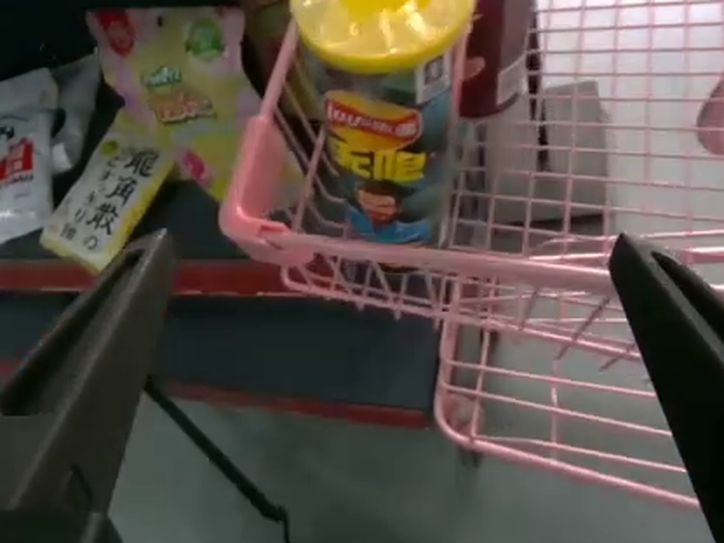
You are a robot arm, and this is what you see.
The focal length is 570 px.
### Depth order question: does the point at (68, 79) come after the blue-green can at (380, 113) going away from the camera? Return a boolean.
true

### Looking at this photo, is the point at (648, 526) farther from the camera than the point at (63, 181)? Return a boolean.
true

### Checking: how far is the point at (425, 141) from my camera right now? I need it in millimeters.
259 mm

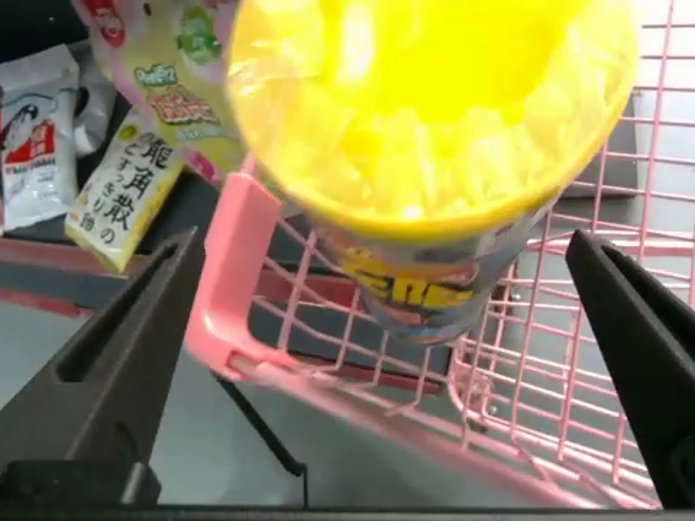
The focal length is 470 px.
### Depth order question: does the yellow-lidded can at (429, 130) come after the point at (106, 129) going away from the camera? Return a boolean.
false

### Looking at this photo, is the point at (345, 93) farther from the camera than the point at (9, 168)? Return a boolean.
false

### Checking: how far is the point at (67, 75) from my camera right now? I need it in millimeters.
584 mm

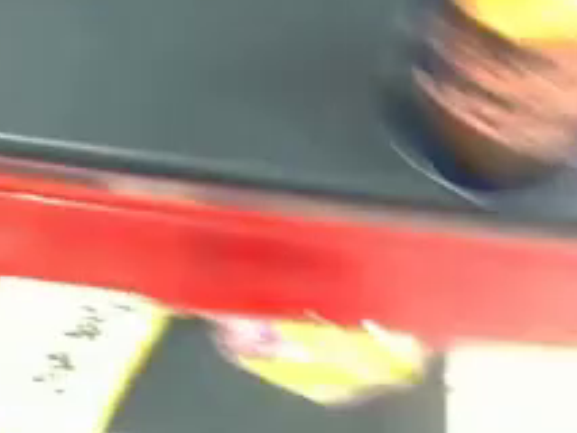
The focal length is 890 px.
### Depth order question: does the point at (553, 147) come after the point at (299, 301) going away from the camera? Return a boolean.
false

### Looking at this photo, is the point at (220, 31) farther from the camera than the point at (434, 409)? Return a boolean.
false

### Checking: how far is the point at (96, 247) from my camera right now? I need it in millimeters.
250 mm

